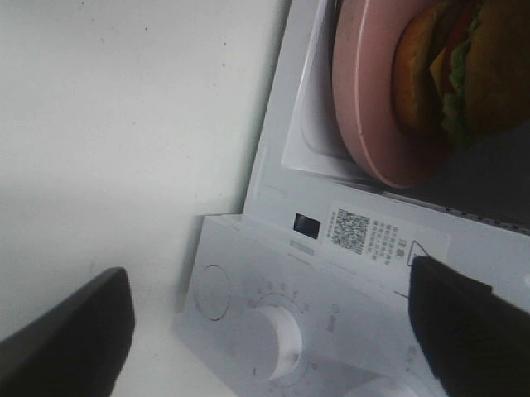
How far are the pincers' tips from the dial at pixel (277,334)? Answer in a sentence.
From the end effector fingertips to the dial at pixel (277,334) it is 10.4 cm.

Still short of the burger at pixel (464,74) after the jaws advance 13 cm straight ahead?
yes

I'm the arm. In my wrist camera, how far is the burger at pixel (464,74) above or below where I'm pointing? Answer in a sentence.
In the eye-in-hand camera, the up/down gap between the gripper's aim and the burger at pixel (464,74) is 3.9 cm up.

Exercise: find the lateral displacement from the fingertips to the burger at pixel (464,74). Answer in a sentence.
To line the gripper up with the burger at pixel (464,74), it needs to move 14.1 cm to the right.

